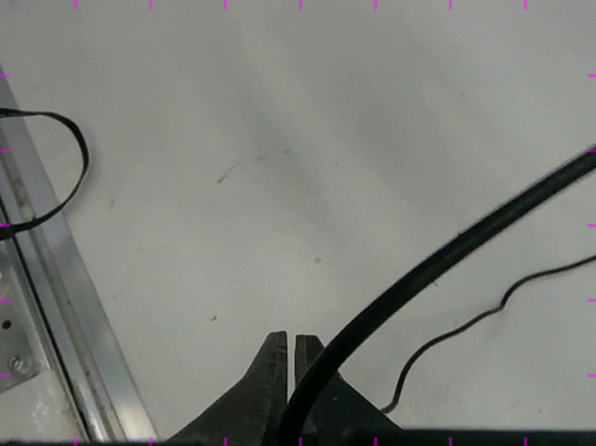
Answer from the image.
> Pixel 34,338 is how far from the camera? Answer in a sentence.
Pixel 34,338 appears at a camera distance of 0.351 m.
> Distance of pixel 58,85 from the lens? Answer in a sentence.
The camera sees pixel 58,85 at a depth of 0.451 m.
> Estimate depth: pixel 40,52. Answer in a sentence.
From where the picture was taken, pixel 40,52 is about 0.465 m away.
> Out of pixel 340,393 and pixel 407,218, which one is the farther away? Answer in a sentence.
Seen from the camera, of pixel 340,393 and pixel 407,218 the further one is pixel 407,218.
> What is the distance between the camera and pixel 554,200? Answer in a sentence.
Along the camera's viewing axis, pixel 554,200 is 0.412 m out.
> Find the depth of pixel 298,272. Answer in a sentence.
Along the camera's viewing axis, pixel 298,272 is 0.385 m out.
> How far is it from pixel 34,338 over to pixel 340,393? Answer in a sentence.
In the real scene, pixel 34,338 and pixel 340,393 are separated by 0.312 m, point to point.
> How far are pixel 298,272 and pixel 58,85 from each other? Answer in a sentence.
Measured point to point, pixel 298,272 and pixel 58,85 are 0.252 m apart.
